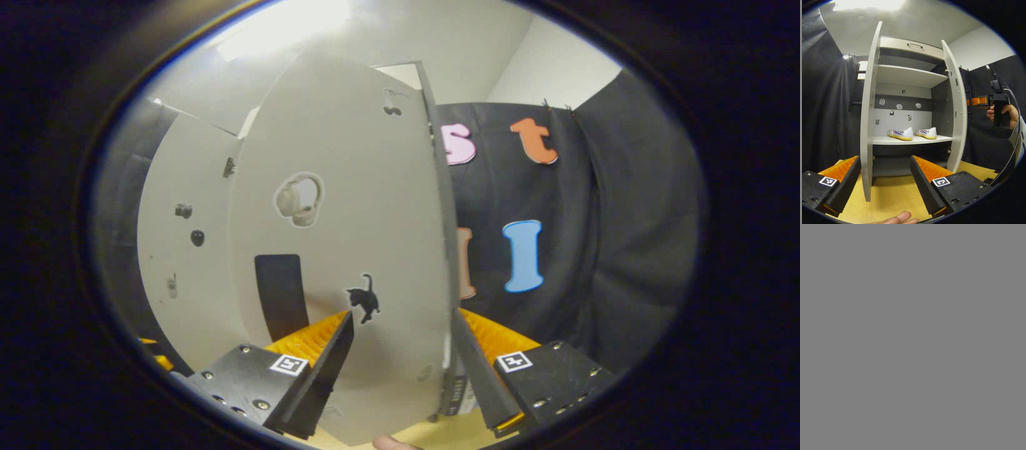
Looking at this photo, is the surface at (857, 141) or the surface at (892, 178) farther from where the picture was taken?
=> the surface at (857, 141)
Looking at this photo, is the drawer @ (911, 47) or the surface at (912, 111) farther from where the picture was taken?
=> the surface at (912, 111)
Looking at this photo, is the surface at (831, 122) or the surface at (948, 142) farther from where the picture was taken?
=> the surface at (831, 122)
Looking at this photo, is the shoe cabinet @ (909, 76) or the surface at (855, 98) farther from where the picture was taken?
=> the surface at (855, 98)
